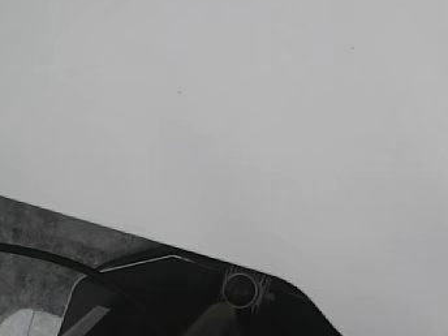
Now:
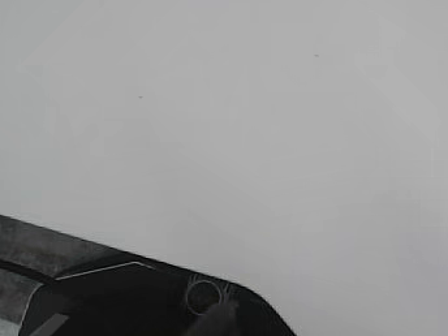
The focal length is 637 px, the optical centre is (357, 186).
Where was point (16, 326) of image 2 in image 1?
[58, 318]
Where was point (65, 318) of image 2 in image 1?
[106, 310]
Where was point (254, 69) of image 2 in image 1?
[287, 61]
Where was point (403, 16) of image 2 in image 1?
[436, 4]
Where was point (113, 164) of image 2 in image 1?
[150, 158]
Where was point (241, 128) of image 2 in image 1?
[275, 120]
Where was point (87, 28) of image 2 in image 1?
[123, 23]
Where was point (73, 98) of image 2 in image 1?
[110, 93]
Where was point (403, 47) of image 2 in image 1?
[436, 36]
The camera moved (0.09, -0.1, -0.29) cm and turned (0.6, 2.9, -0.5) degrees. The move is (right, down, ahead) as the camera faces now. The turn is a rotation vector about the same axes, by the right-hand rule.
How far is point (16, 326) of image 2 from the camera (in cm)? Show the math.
In image 1: (58, 318)
Lens distortion: small
Without the rotation = (58, 318) rotated by (-0.6, -2.9, 0.5) degrees = (16, 326)
Shift in x = 16 - 16 = 0 px, too small to triangulate
Estimated depth ≈ 114.1 cm
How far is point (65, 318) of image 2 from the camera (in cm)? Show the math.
In image 1: (106, 310)
Lens distortion: small
Without the rotation = (106, 310) rotated by (-0.6, -2.9, 0.5) degrees = (66, 317)
Shift in x = 66 - 65 = 1 px, too small to triangulate
Estimated depth ≈ 86.0 cm
